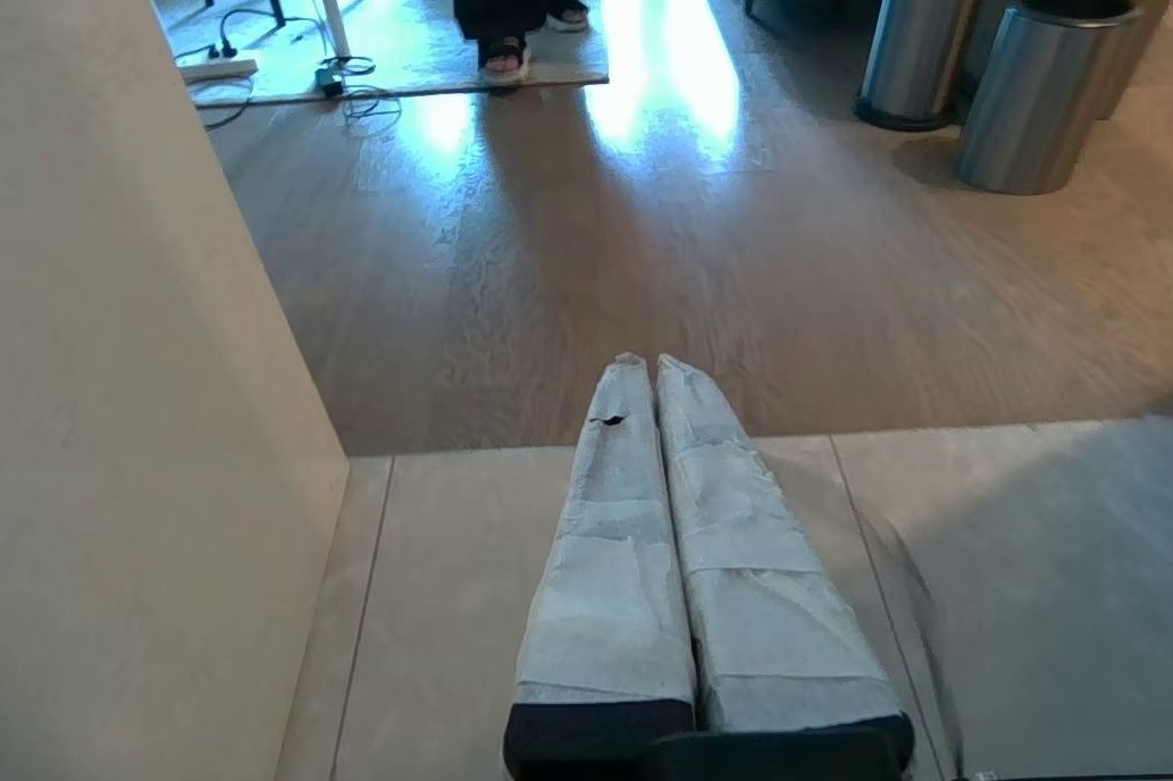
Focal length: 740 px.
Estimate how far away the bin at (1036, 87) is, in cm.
132.5
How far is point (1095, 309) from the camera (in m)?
1.186
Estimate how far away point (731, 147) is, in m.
1.610
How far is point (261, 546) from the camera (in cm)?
74.1
